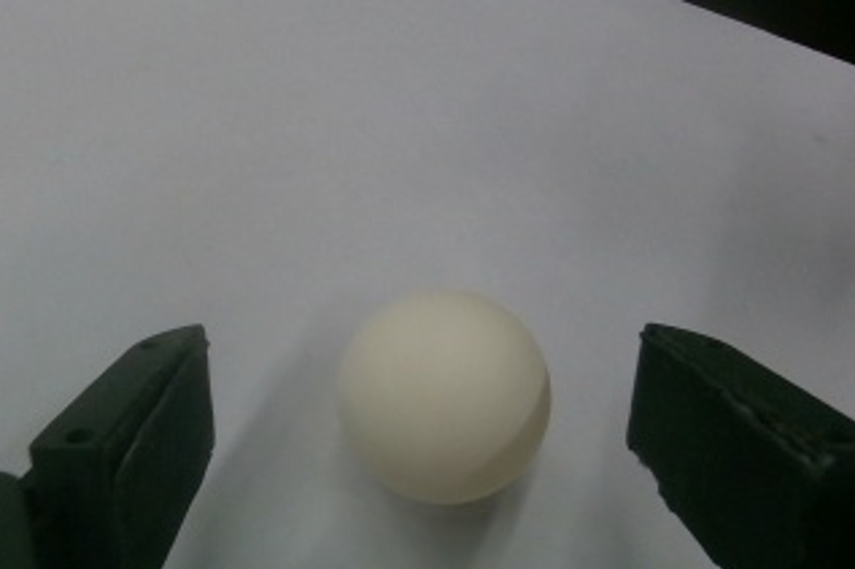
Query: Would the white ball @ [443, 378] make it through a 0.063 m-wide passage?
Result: yes
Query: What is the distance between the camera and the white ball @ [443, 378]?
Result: Looking through the camera, the white ball @ [443, 378] is about 9.6 cm away.
